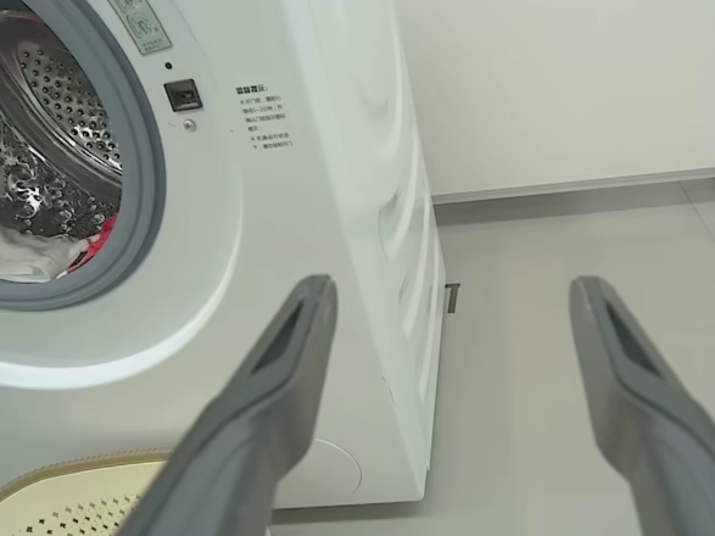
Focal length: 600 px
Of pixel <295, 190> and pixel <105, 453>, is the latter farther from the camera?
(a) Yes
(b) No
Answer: a
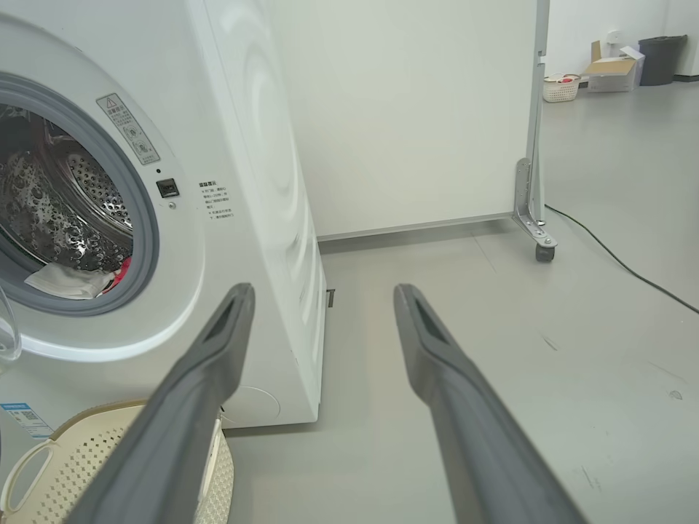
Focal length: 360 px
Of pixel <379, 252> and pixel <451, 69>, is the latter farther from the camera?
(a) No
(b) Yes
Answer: a
